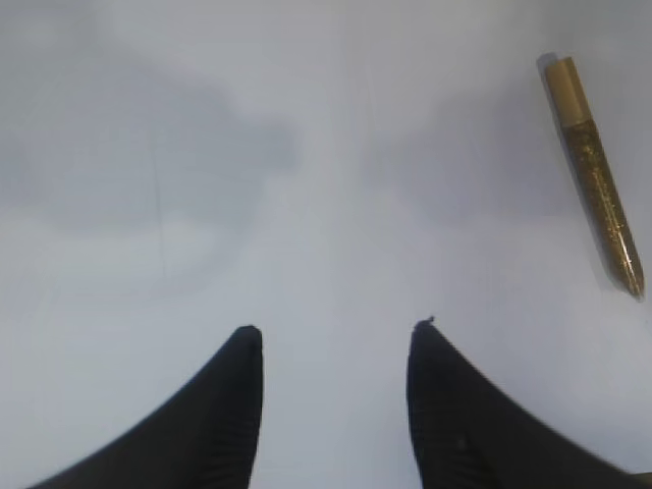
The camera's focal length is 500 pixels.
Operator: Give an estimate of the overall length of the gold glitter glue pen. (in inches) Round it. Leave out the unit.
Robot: 5
